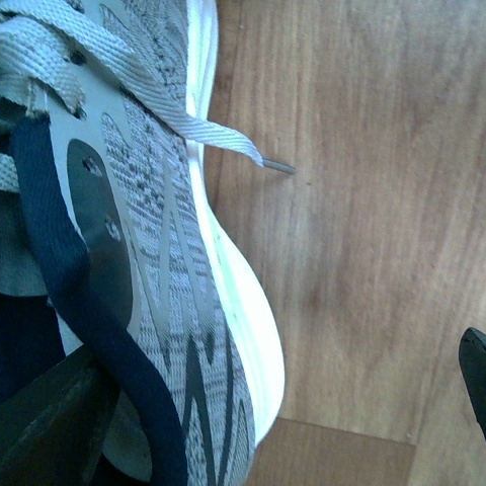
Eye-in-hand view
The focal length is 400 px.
Input: How far should the hand move laterally to line up with the sneaker at <90, 85>? Report lengths in cm. Number only. Positive means right.
Output: -4.5
Input: How much more forward travel do the fingers need to be level with the sneaker at <90, 85>? Report lengths in cm. Number only.
Output: 1.7
Input: I'd like to know the vertical offset, gripper frame, from my fingers' line to the sneaker at <90, 85>. Report lengths in cm. Number only. Count up as positive.
Output: 5.7
